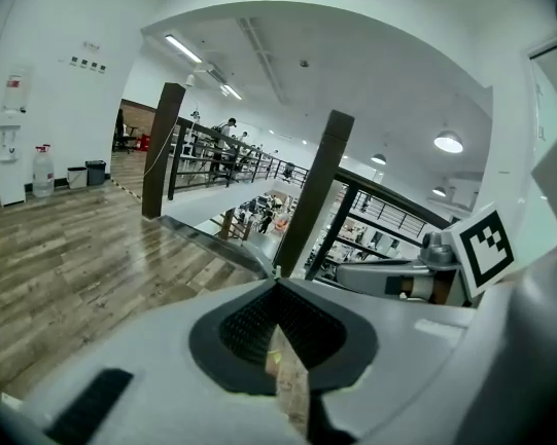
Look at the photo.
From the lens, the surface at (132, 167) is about 2.26m away.
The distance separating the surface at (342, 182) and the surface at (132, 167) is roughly 3.67m.
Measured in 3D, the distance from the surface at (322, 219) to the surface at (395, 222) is 6.93m.
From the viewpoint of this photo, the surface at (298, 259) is 1.09m away.
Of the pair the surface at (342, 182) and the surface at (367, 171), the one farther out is the surface at (367, 171).
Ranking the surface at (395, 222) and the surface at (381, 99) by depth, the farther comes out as the surface at (395, 222).
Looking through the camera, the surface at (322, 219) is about 1.10m away.
